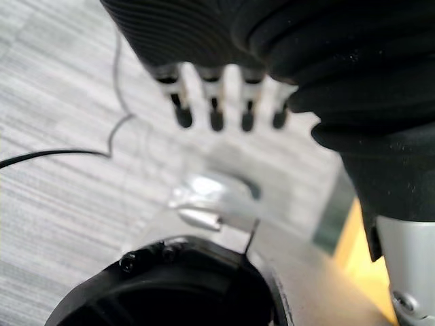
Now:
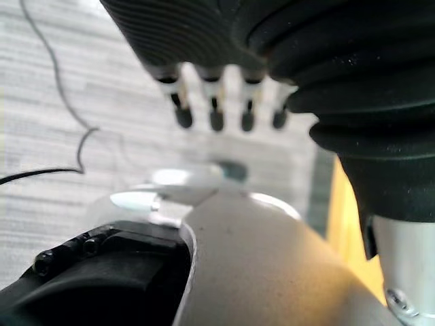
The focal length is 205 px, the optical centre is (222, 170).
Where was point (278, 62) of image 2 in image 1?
on the gripper
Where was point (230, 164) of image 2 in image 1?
[247, 184]
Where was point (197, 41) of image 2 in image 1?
on the gripper
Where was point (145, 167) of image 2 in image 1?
[167, 163]
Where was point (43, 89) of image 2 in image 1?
[101, 66]
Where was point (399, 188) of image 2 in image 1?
on the gripper
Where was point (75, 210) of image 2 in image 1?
[91, 184]
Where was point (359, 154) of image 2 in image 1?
on the gripper
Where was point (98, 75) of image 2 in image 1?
hidden
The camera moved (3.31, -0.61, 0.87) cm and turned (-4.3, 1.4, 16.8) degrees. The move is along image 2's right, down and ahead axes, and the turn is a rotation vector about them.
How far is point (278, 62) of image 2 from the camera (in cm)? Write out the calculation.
In image 1: it moves with the camera, so can't triangulate
Depth by eye ≈ 6.5 cm
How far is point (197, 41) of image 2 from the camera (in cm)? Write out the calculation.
In image 1: it moves with the camera, so can't triangulate
Depth by eye ≈ 7.6 cm
